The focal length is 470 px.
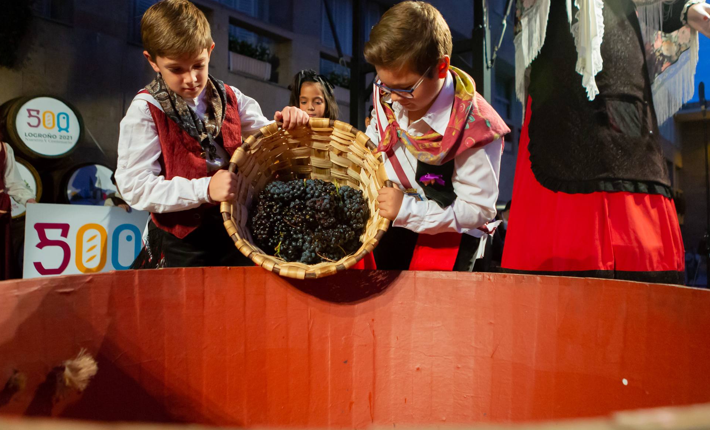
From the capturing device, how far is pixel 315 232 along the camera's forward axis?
92 centimetres

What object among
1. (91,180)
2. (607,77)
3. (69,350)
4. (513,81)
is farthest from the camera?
(513,81)

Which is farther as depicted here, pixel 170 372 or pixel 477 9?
pixel 477 9

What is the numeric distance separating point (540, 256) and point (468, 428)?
1053mm

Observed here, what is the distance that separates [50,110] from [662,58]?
4.12 meters

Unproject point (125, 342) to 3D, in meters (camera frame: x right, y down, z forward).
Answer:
(-0.37, 0.21, 0.77)

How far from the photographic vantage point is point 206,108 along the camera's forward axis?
1.19 meters

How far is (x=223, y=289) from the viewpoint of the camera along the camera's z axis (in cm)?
86

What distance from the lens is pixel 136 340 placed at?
31.0 inches

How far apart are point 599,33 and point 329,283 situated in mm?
871

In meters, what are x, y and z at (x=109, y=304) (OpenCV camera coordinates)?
(-0.39, 0.14, 0.76)

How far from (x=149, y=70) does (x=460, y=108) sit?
14.9 feet

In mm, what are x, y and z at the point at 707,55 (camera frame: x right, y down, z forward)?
(15580, -7044, 20382)

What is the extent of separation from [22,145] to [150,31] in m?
3.09

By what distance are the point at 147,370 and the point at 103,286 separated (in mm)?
157

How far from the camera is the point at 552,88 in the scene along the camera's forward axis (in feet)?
4.06

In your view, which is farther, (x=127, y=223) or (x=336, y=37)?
(x=336, y=37)

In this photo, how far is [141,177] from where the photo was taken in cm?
104

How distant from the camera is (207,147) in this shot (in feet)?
3.68

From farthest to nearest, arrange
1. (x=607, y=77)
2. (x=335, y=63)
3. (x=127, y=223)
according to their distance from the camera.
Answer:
1. (x=335, y=63)
2. (x=127, y=223)
3. (x=607, y=77)

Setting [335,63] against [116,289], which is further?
[335,63]

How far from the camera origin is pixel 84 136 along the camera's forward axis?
13.0ft

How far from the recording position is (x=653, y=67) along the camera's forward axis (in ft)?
4.05
